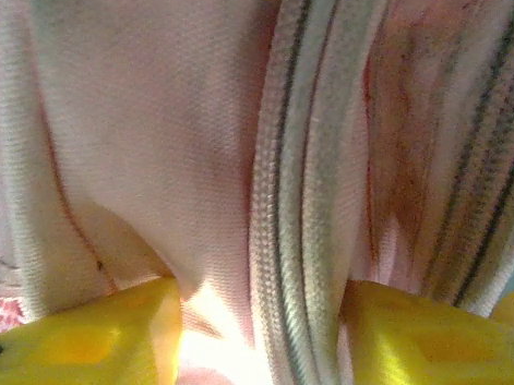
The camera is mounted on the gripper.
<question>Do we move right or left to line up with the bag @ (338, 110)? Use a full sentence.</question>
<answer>With respect to the fingers, the bag @ (338, 110) is located on the right.</answer>
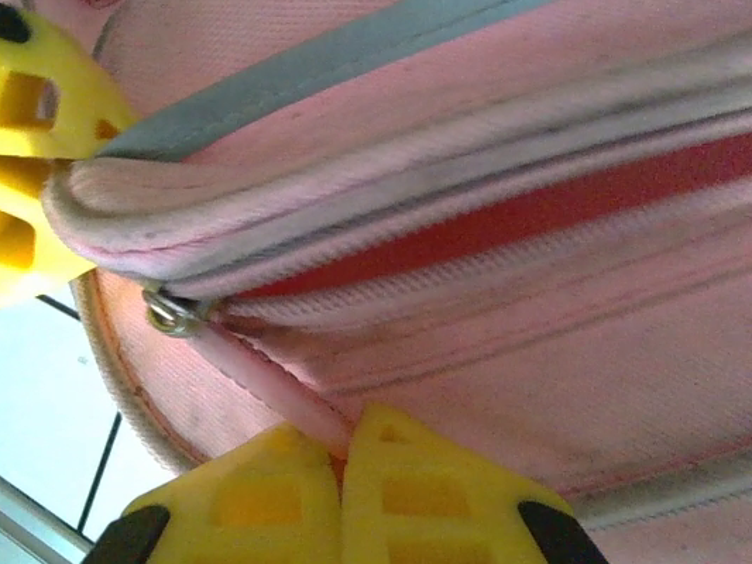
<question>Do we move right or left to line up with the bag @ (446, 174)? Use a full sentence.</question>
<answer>With respect to the fingers, the bag is located on the right.</answer>
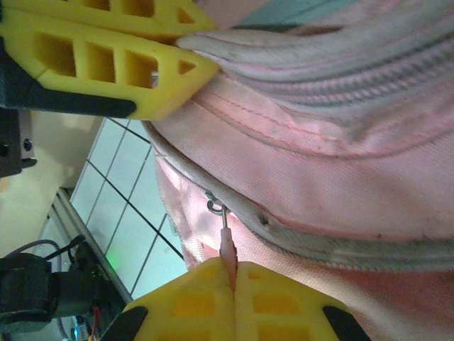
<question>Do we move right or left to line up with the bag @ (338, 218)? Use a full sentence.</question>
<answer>With respect to the fingers, the bag is located on the right.</answer>
